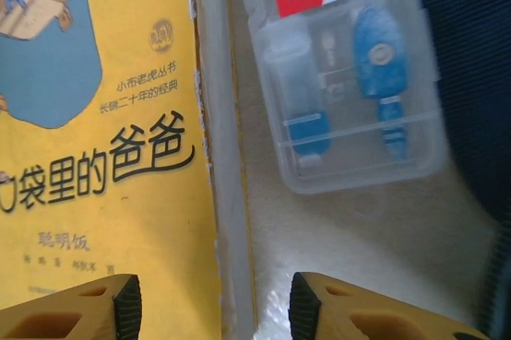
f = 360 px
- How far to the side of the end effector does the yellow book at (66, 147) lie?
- 6cm to the left
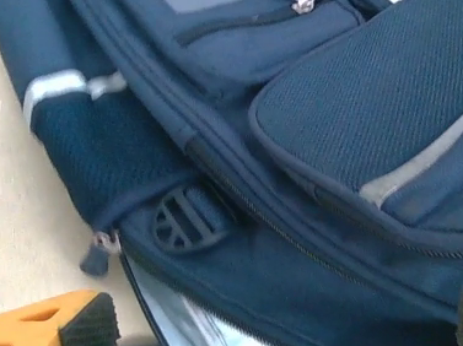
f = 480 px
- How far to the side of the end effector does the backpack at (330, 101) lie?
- 2cm to the right
